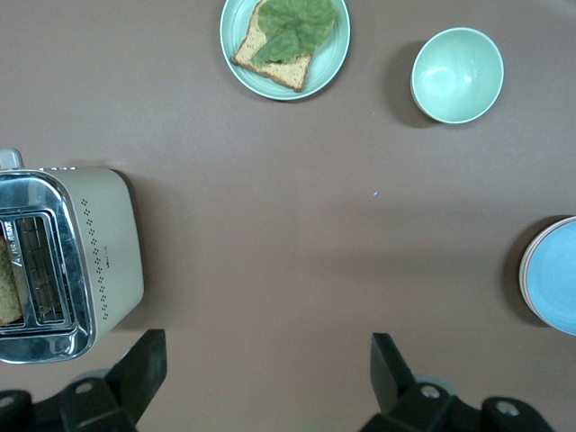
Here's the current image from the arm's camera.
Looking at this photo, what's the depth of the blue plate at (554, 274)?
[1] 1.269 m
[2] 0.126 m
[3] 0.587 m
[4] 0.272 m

[3] 0.587 m

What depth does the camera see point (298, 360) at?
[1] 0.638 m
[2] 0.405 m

[1] 0.638 m

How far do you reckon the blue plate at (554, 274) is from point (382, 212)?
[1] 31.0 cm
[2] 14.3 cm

[1] 31.0 cm

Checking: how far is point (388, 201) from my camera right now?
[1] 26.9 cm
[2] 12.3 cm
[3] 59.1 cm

[3] 59.1 cm

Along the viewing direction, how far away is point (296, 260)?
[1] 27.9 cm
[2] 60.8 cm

[2] 60.8 cm

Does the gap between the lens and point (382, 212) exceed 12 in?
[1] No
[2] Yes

[2] Yes

